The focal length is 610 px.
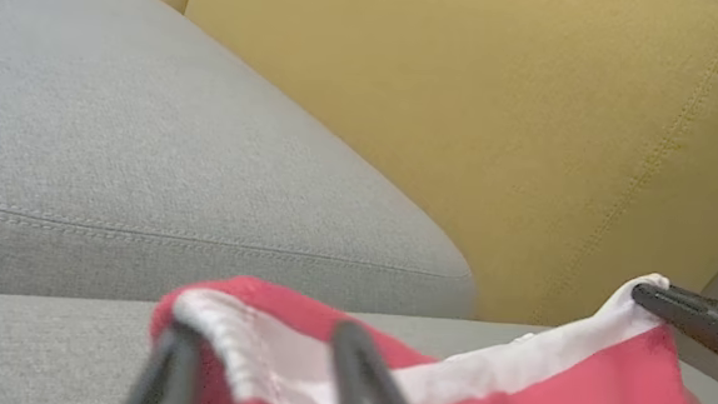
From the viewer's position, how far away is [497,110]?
29.39 inches

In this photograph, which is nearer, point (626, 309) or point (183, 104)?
point (626, 309)

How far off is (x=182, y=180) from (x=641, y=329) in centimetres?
30.5

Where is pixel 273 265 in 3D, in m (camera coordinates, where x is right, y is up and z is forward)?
(-0.064, -0.048, 0.455)

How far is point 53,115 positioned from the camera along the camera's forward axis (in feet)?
1.385

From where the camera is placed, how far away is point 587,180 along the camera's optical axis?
25.91 inches

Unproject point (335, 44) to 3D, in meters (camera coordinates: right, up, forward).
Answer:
(-0.039, 0.239, 0.985)

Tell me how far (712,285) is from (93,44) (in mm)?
797

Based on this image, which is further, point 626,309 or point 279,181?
point 279,181

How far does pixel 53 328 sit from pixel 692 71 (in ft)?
2.027

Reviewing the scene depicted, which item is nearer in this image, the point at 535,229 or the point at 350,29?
the point at 535,229

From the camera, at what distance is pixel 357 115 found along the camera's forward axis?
911mm

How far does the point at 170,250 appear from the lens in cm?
39.9

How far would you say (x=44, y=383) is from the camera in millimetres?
167

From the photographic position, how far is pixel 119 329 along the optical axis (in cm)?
21.8

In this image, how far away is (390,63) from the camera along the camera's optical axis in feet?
2.913

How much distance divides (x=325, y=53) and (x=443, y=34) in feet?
0.759

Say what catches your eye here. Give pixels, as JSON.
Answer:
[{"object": "white hem", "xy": [524, 360]}]
